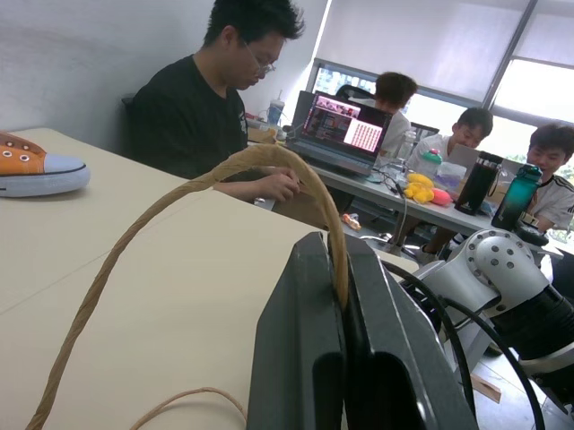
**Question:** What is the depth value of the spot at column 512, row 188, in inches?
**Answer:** 42.2 in, roughly.

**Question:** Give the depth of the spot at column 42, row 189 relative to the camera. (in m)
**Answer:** I'd say 0.525 m.

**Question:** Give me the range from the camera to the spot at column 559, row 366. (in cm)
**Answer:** It's 27.3 cm away.

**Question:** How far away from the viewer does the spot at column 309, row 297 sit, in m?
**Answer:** About 0.063 m.

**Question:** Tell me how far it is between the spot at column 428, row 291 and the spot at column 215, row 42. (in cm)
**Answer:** About 89.2 cm, straight-line.

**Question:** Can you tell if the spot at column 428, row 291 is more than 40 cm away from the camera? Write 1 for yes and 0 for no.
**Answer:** 0

